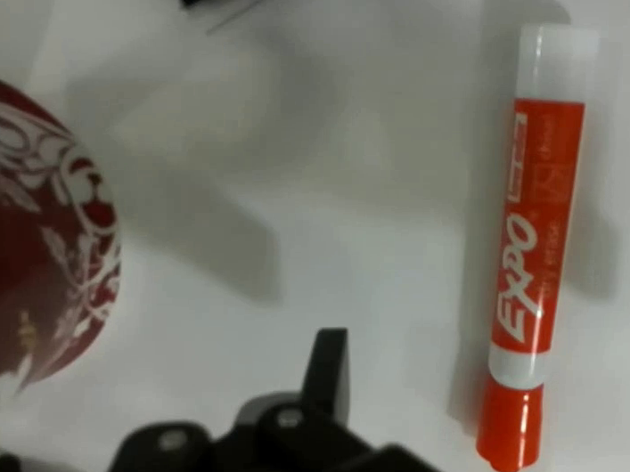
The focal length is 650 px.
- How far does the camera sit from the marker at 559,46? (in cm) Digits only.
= 14.9
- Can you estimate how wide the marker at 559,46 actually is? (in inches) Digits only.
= 0.6
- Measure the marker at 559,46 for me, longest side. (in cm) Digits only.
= 11.9
